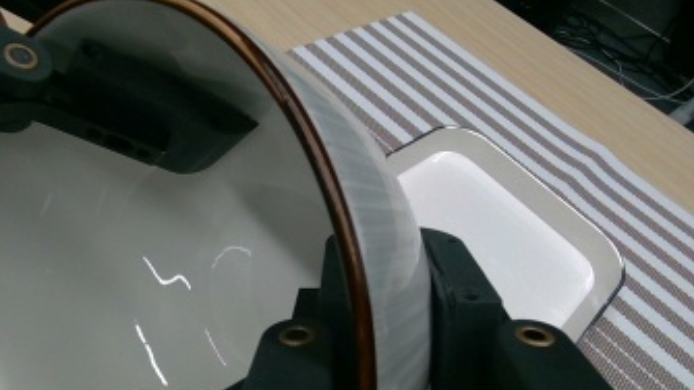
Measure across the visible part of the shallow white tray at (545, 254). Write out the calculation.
True size ≈ 15.2 cm
Edges: (420, 138), (597, 315)
Apparent size = √((597 − 420)² + (315 − 138)²) = 250 px
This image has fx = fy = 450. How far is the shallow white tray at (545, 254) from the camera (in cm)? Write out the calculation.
Depth = focal length × true size ÷ apparent size = 450 × 15.2 ÷ 250 = 27.4 cm
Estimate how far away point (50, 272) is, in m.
0.14
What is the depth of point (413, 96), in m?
0.36
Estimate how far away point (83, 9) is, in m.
0.09
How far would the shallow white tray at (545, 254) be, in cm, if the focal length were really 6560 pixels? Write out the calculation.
Depth = focal length × true size ÷ apparent size = 6560 × 15.2 ÷ 250 = 398.8 cm
